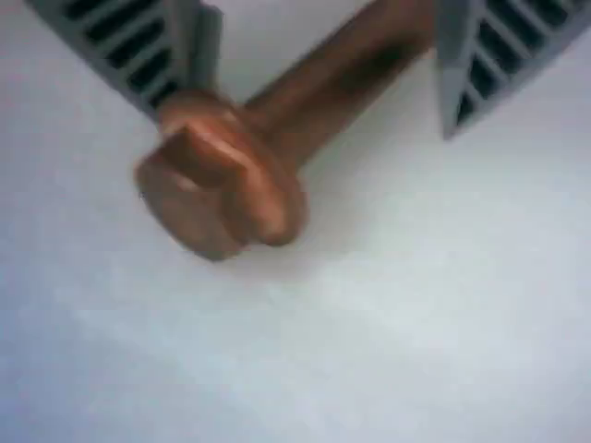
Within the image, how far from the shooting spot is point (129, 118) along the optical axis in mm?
130

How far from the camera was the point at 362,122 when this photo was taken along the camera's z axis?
0.397 ft

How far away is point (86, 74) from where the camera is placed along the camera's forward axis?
0.127 m

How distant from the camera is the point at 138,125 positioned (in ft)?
0.428

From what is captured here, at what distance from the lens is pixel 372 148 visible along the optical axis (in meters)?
0.124

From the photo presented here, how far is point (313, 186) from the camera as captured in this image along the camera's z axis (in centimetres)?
13.1

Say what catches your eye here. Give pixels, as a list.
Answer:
- copper bolt [223,185]

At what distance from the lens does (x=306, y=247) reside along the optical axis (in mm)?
140

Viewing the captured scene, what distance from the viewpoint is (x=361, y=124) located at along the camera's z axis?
4.78 inches
